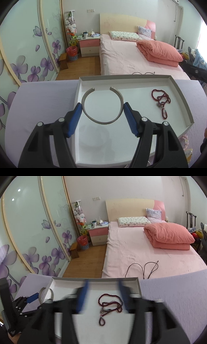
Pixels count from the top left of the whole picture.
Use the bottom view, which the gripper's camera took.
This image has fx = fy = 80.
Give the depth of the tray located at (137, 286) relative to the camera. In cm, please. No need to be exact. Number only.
21
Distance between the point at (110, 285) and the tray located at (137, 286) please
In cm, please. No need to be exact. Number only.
9
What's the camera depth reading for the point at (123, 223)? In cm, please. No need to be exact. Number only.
139
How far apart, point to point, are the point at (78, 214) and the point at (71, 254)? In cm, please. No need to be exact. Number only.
95
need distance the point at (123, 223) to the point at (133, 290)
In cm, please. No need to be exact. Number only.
144
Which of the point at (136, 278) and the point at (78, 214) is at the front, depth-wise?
point at (136, 278)
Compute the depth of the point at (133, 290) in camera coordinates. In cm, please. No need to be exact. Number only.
22
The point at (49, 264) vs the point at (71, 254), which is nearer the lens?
point at (49, 264)
